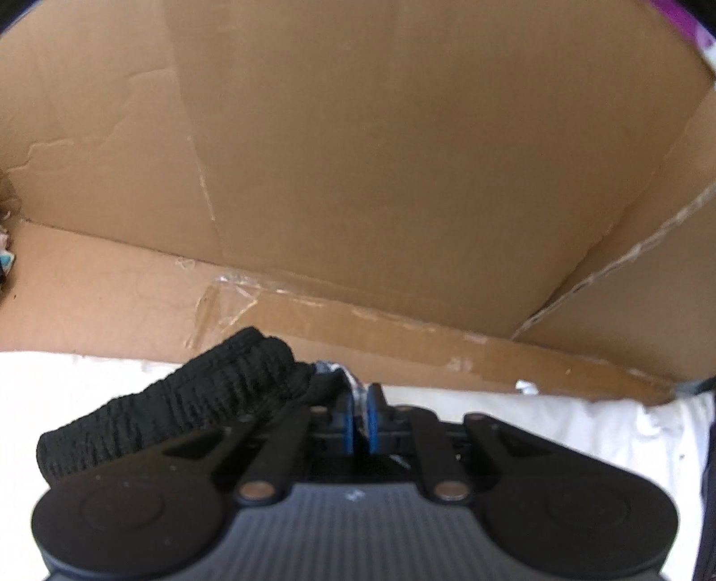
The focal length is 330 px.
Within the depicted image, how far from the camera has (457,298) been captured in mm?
195

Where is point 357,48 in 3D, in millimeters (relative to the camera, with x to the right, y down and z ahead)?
(0, -89, 85)

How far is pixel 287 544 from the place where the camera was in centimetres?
4.3

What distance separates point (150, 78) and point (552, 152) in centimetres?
17.6

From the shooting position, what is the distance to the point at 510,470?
62mm

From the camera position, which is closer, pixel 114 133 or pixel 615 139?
pixel 615 139

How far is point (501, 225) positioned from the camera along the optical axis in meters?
0.14

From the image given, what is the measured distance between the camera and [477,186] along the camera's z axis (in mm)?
124

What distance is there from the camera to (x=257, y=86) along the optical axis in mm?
103

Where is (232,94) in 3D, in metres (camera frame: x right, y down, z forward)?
(-0.052, -0.090, 0.107)

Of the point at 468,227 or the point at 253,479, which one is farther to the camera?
the point at 468,227

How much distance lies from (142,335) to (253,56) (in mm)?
212

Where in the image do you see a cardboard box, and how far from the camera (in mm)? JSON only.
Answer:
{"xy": [380, 157], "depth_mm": 124}

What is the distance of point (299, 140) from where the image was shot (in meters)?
0.12

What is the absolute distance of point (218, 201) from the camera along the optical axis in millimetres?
168

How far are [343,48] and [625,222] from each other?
0.14m

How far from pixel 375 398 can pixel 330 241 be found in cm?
9.4

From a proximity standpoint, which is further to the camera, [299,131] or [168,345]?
[168,345]
